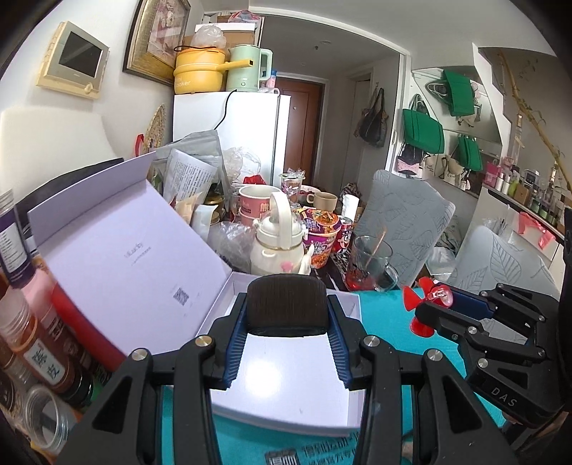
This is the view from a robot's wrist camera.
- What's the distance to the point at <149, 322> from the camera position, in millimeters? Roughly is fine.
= 206
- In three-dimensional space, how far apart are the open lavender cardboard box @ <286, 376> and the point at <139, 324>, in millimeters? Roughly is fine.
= 203
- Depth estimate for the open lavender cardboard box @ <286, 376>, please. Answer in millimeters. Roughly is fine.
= 265
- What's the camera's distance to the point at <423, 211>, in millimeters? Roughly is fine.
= 659
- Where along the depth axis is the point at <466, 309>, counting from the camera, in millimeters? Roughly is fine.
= 119
